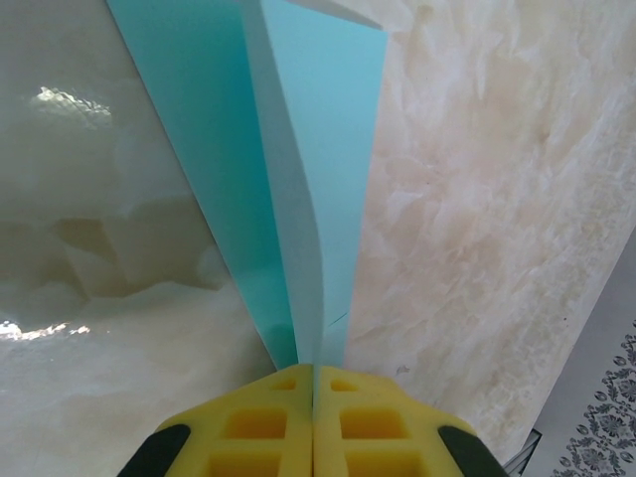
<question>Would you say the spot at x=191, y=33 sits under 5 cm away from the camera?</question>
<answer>nope</answer>
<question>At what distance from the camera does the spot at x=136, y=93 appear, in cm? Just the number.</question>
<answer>8</answer>
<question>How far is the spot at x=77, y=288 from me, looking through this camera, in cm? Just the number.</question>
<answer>9</answer>
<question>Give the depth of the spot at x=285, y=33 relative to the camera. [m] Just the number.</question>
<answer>0.10</answer>
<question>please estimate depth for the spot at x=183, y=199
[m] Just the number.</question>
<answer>0.10</answer>
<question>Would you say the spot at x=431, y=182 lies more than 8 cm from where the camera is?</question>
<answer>yep</answer>
